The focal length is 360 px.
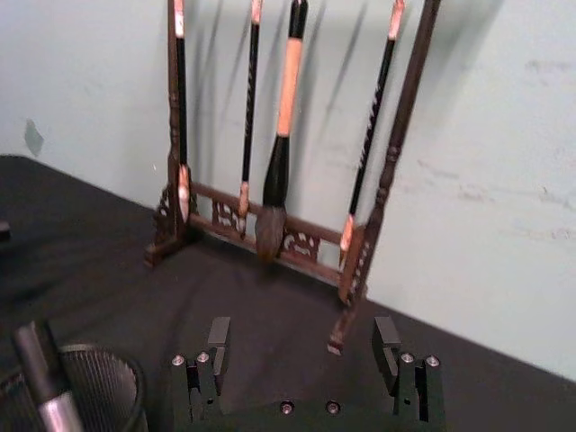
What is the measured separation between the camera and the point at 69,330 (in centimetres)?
35.2

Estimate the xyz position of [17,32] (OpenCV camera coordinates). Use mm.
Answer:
(-450, -308, 591)

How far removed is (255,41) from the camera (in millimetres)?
315

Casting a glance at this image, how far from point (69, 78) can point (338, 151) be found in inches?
18.73

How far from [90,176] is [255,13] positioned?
486 millimetres

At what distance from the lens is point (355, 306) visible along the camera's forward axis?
0.38m

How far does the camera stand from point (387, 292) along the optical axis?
0.42 meters

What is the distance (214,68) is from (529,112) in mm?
334

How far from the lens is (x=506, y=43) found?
0.28m

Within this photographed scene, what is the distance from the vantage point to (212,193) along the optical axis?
0.42 meters

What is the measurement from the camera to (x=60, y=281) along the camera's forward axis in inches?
16.28

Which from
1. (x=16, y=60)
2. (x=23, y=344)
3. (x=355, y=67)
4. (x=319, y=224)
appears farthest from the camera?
(x=16, y=60)

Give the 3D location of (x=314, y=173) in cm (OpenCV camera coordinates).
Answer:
(3.3, -5.0, 41.4)

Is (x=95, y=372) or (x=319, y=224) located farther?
(x=319, y=224)

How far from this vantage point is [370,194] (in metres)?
0.39

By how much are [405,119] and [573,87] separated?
129mm

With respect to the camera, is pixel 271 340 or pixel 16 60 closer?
pixel 271 340

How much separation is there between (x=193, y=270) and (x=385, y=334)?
0.34m

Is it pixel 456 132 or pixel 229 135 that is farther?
pixel 229 135

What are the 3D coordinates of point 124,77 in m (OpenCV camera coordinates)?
(-0.235, -0.202, 0.514)

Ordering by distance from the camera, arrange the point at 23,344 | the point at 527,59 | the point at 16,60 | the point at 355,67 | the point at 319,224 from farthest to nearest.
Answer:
the point at 16,60 → the point at 319,224 → the point at 355,67 → the point at 527,59 → the point at 23,344

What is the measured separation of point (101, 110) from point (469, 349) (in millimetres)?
615

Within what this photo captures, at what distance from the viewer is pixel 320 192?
16.52 inches
